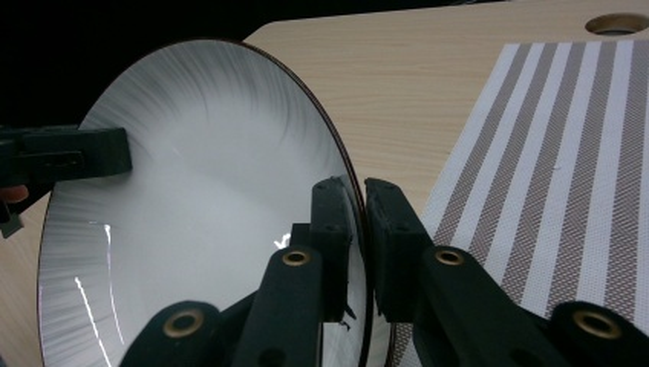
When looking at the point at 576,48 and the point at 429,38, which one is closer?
the point at 576,48

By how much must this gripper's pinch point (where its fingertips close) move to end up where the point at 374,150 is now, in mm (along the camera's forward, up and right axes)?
(188, 36, 36)

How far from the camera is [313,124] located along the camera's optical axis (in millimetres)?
107

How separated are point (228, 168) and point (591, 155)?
9.60 inches

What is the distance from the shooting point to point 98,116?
0.169 m

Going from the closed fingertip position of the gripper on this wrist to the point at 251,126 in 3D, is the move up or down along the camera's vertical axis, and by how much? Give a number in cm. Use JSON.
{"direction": "up", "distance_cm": 3.0}

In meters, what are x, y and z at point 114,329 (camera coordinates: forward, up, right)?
(0.169, -0.075, -0.107)

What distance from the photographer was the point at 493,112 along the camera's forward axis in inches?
11.45

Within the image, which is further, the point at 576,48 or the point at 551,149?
the point at 576,48

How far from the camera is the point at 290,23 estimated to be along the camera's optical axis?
623mm

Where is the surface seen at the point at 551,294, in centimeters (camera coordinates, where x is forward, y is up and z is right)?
(17.7, -6.0, 12.2)

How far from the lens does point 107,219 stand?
0.579 feet

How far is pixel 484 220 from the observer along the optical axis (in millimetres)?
219

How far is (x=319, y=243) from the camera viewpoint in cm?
7.4

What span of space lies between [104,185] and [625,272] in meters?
0.279

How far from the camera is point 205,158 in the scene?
0.536 feet

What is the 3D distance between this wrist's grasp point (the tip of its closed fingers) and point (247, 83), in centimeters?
6.1

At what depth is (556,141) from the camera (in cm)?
24.8

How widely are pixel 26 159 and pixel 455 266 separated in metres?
0.183

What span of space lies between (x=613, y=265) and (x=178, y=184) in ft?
0.771

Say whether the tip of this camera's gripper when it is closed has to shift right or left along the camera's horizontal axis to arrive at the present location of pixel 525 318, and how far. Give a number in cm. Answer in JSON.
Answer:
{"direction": "right", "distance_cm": 2.3}

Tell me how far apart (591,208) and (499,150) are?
74 millimetres

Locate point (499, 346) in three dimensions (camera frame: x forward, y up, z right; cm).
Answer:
(4.7, -2.3, 2.5)

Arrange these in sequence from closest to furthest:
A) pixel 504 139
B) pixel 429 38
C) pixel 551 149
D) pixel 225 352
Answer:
pixel 225 352 < pixel 551 149 < pixel 504 139 < pixel 429 38

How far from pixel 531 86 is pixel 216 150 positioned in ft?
0.942

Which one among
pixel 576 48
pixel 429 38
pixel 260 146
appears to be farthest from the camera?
pixel 429 38

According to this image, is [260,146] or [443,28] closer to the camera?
[260,146]
